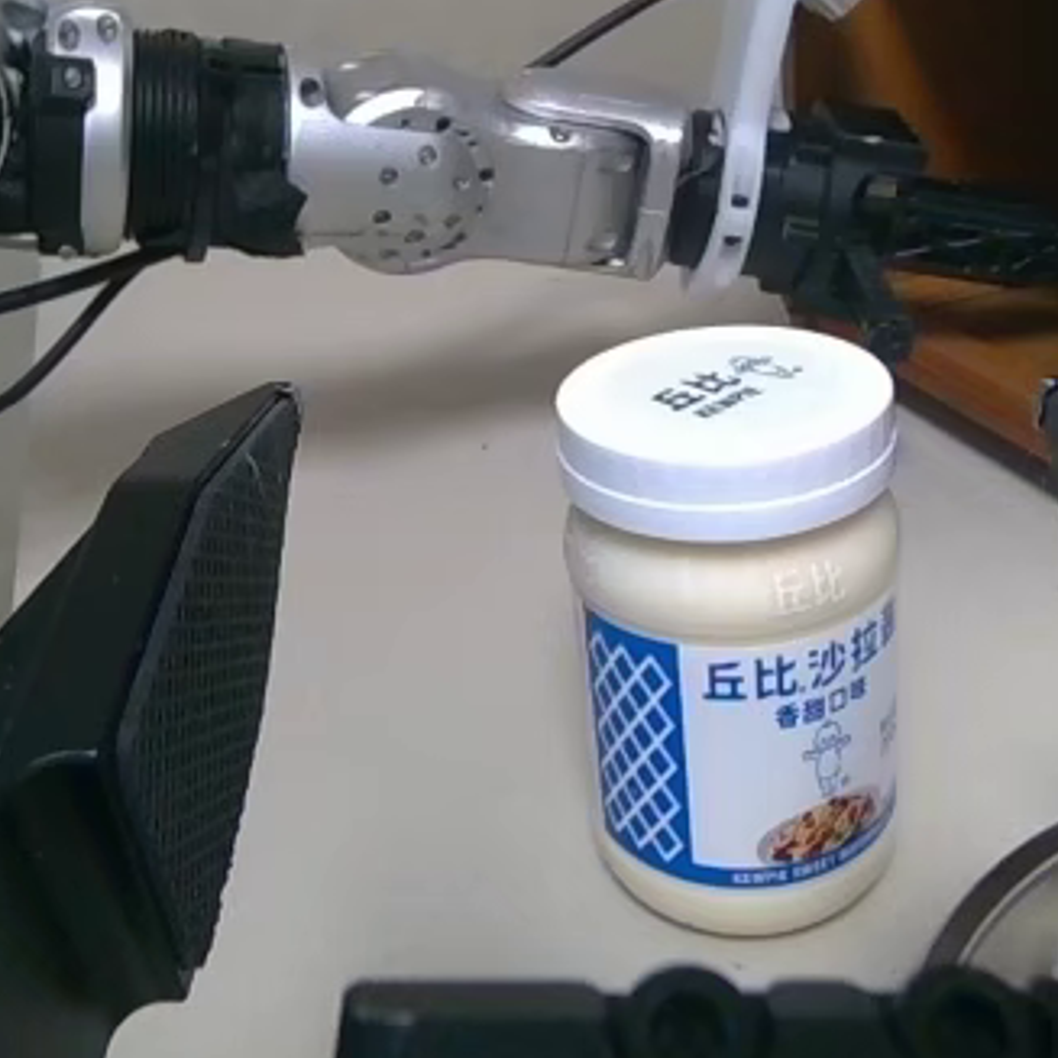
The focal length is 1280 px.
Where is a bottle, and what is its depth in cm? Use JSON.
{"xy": [726, 451], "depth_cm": 19.9}
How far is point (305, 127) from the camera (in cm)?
33.6
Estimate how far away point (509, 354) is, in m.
0.49
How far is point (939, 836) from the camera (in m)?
0.25
